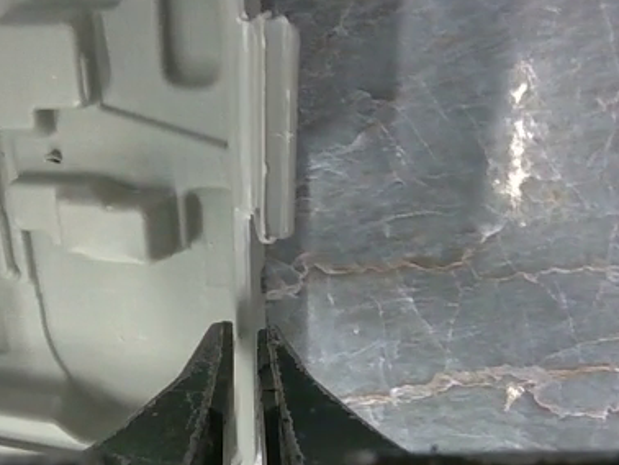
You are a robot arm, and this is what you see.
Q: how far away is the spot at pixel (x=487, y=12) from the camera in this shot
A: 14.4 centimetres
Q: Looking at this photo, is the spot at pixel (x=497, y=2) or the spot at pixel (x=61, y=339) farther from where the picture was taken?
A: the spot at pixel (x=61, y=339)
Q: In this picture, how far from the camera is the spot at pixel (x=176, y=151)?
A: 15.6 centimetres
Q: what depth is the spot at pixel (x=53, y=146) at
A: 16.1 centimetres
Q: Need the farther of the spot at pixel (x=326, y=256) and the spot at pixel (x=192, y=23) from the camera.
A: the spot at pixel (x=326, y=256)
Q: How far is the spot at pixel (x=176, y=151) located from the spot at pixel (x=326, y=256)?
A: 4.7 centimetres
Q: Q: distance between the spot at pixel (x=61, y=339) and the spot at pixel (x=192, y=23)?
A: 10.2 centimetres
Q: Find the distance between the spot at pixel (x=53, y=146) and the spot at pixel (x=497, y=2).
A: 11.1 centimetres
